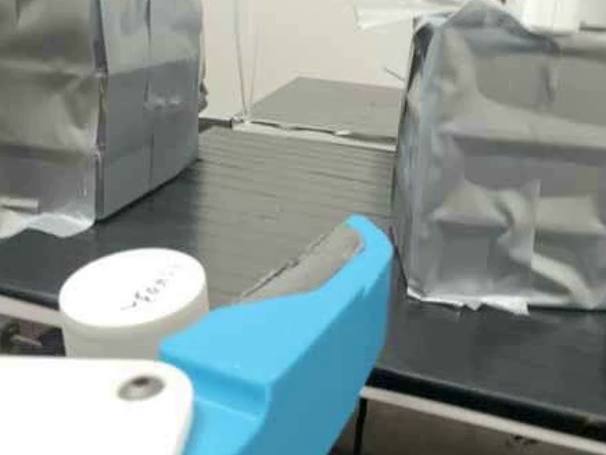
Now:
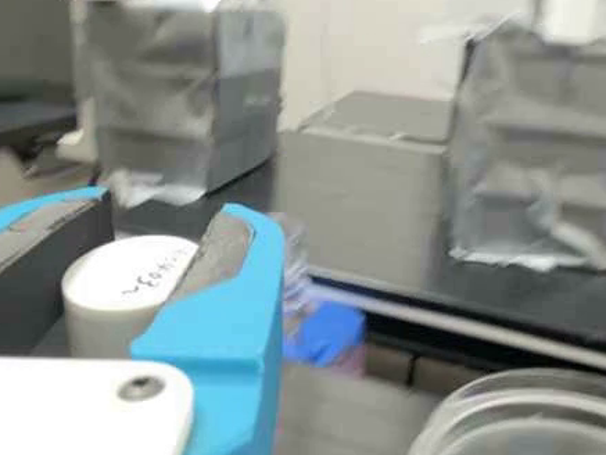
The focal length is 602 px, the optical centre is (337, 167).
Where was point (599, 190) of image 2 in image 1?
[586, 214]
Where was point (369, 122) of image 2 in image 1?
[311, 117]
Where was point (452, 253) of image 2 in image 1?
[409, 291]
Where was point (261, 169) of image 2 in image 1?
[174, 184]
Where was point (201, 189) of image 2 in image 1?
[91, 216]
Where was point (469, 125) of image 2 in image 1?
[423, 136]
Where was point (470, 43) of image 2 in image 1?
[422, 32]
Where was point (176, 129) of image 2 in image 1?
[54, 141]
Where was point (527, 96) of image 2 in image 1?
[496, 98]
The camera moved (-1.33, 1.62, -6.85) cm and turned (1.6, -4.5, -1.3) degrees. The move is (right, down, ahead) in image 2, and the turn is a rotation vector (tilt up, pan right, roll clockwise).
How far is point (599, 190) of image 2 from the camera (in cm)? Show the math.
Match in image 1: (586, 214)
Lens distortion: small
Corrected for the turn = (586, 214) rotated by (-1.6, 4.5, 1.3) degrees = (643, 239)
Disparity in y = 239 - 190 = 49 px
Pixels from centre = 239 - 167 = 72 px
Depth = (focal length × move down - pixels from centre × move ahead) / disparity = (602 × 1.62 - 72 × (-6.85)) / 49 = (975.24 - (-493.2)) / 49 = 1468.44 / 49 = 30.0 cm
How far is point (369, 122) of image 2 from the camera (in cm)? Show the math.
Match in image 1: (311, 117)
Lens distortion: small
Corrected for the turn = (311, 117) rotated by (-1.6, 4.5, 1.3) degrees = (359, 134)
Disparity in y = 134 - 122 = 12 px
Pixels from centre = 134 - 167 = -33 px
Depth = (focal length × move down - pixels from centre × move ahead) / disparity = (602 × 1.62 - (-33) × (-6.85)) / 12 = (975.24 - 226.05) / 12 = 749.19 / 12 = 62.4 cm
